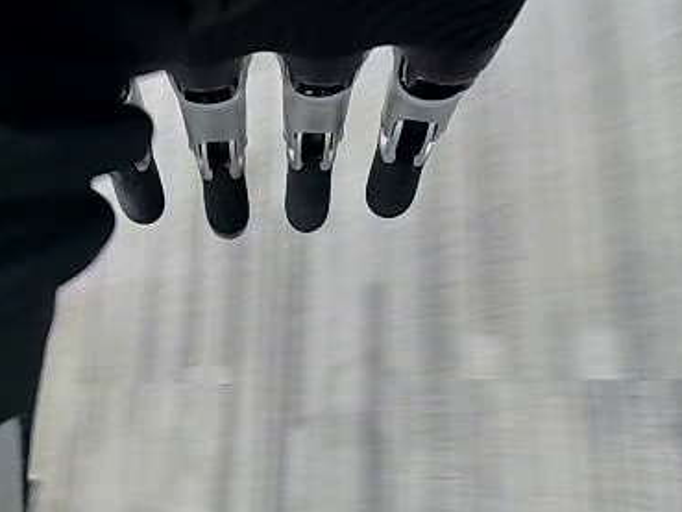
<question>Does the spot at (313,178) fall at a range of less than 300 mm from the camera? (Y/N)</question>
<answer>Y</answer>
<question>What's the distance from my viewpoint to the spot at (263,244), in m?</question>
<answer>Looks like 0.783 m.</answer>
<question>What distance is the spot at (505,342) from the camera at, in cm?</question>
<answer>That's 61.2 cm.</answer>
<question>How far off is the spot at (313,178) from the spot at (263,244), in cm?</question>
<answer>~60.8 cm</answer>
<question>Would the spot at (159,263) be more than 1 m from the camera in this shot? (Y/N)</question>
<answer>N</answer>
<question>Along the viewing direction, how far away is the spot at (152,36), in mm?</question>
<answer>It's 61 mm away.</answer>
